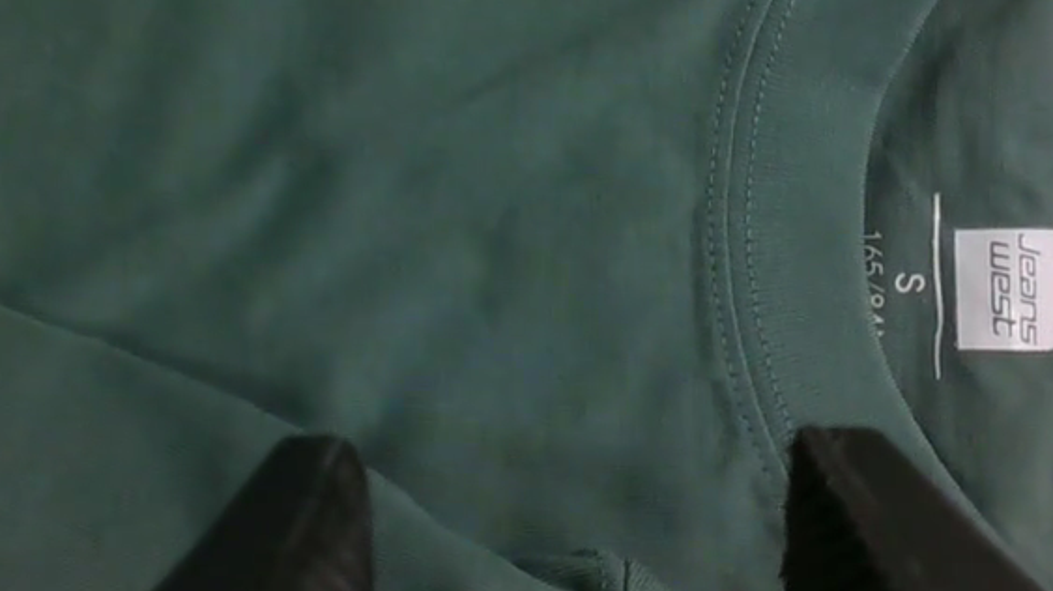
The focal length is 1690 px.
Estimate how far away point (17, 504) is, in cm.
26.5
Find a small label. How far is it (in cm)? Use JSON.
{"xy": [1005, 259], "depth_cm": 28.1}
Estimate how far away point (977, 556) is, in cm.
9.5
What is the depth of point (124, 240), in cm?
27.2
